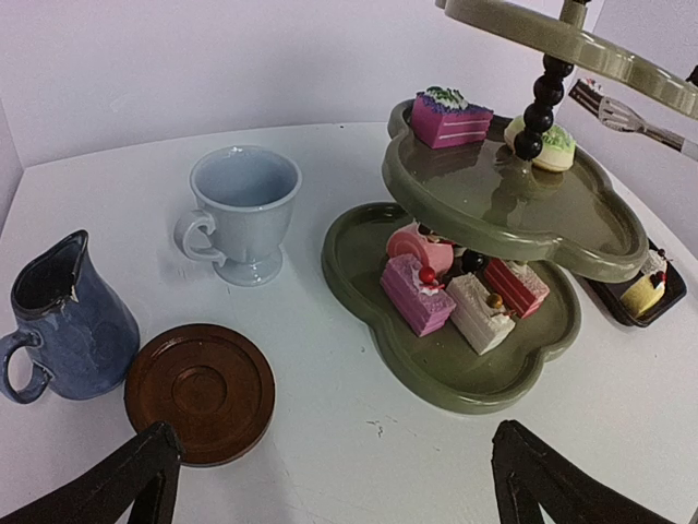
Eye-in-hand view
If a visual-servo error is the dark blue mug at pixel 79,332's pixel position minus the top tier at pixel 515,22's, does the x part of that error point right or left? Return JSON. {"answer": "left"}
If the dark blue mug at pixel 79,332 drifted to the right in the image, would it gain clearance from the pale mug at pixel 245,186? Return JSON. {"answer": "no"}
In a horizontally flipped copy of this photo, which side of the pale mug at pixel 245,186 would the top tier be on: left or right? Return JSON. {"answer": "left"}
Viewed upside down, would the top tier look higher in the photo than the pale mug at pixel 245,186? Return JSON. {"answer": "no"}
